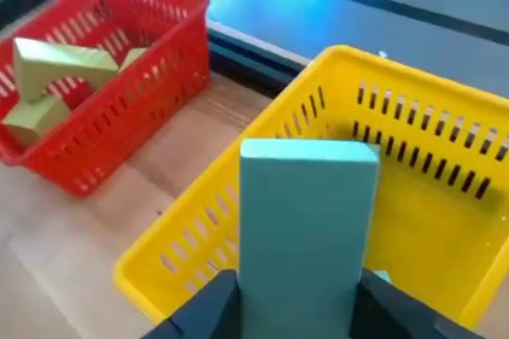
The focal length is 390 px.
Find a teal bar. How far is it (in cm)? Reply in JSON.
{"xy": [308, 229], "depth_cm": 8.7}
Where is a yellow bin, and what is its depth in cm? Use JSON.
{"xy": [490, 157], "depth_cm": 17.1}
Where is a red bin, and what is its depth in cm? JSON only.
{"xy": [123, 89], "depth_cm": 22.4}
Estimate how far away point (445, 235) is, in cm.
18.9
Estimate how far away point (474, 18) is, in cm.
145.5
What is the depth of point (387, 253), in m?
0.190
